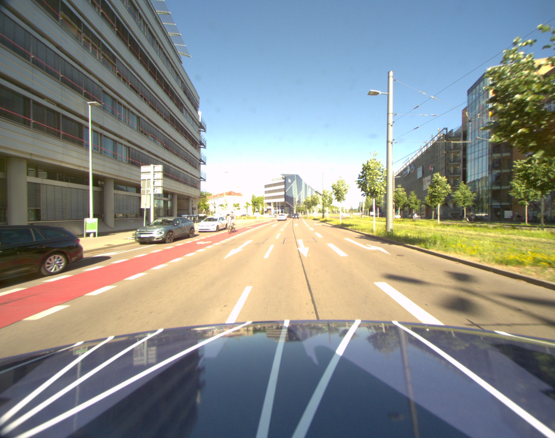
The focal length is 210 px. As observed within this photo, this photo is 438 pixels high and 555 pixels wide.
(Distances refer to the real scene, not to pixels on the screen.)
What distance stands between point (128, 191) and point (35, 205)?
8.20 meters

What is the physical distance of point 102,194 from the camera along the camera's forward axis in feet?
56.0

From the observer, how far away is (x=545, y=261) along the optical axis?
6112 mm

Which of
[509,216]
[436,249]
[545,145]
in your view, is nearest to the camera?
[545,145]

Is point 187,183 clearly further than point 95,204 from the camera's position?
Yes

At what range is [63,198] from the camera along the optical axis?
45.8 feet

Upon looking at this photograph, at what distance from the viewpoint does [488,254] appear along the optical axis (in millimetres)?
6597

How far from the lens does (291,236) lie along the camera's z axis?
15.4 meters

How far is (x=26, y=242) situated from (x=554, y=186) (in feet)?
90.2

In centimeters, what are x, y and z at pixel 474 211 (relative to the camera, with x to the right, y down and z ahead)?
(4299, -166, 4362)

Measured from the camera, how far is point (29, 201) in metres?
12.1

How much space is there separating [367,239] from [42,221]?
1889cm

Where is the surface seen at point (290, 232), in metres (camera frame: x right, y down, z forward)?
(1.22, 1.16, 18.10)

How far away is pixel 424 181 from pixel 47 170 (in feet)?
270

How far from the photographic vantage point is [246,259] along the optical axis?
811cm

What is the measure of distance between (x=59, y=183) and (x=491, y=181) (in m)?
63.0

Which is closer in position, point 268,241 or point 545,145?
point 545,145

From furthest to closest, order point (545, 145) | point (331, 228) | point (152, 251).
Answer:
point (331, 228) > point (152, 251) > point (545, 145)

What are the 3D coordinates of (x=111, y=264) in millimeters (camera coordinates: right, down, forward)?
(-5963, 1654, 7957)

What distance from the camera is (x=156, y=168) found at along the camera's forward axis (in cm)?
1626

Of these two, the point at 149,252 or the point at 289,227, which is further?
the point at 289,227

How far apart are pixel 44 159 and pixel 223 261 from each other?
1208 cm

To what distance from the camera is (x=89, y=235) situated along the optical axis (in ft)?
46.6
